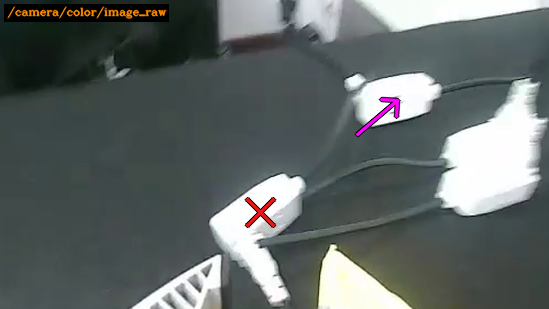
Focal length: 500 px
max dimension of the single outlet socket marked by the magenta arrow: 6.6 cm
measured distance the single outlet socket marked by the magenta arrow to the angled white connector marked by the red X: 15.7 cm
